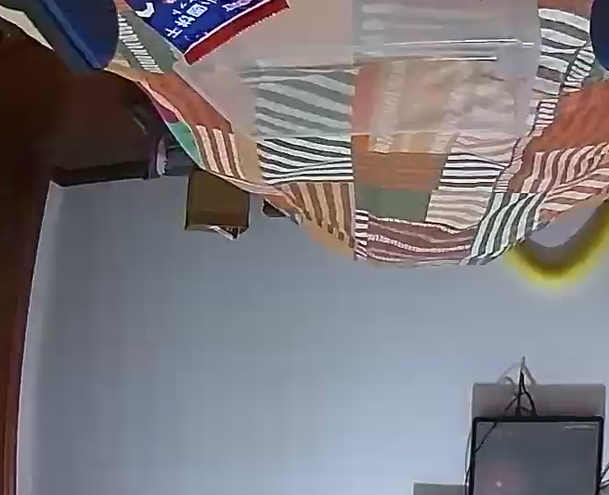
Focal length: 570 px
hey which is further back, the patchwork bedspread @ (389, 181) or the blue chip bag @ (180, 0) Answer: The patchwork bedspread.
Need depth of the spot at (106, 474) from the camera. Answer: Roughly 2.07 meters.
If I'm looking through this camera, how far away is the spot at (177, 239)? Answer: Roughly 2.21 meters.
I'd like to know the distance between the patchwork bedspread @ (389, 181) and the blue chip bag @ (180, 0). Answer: Roughly 0.49 meters.
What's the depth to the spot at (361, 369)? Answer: Roughly 1.82 meters.
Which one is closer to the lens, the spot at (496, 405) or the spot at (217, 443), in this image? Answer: The spot at (496, 405).
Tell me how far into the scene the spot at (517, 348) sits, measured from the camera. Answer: Roughly 1.65 meters.
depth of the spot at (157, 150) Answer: Roughly 1.76 meters.
